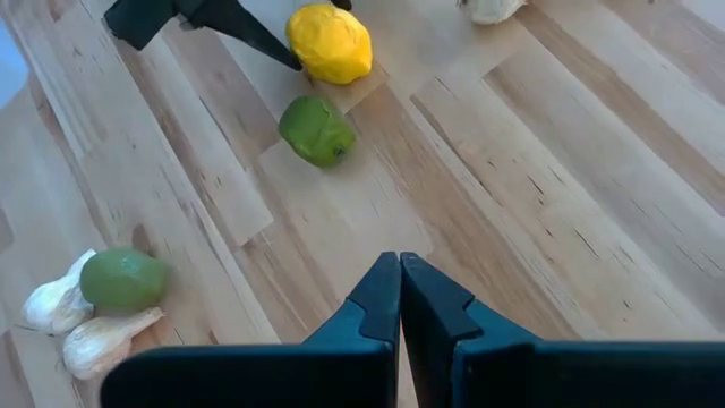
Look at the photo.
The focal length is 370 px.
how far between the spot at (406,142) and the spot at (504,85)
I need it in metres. 0.075 metres
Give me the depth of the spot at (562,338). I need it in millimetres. 216 millimetres
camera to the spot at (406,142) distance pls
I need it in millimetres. 257 millimetres
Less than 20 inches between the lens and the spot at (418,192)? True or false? true
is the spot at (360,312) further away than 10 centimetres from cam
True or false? false
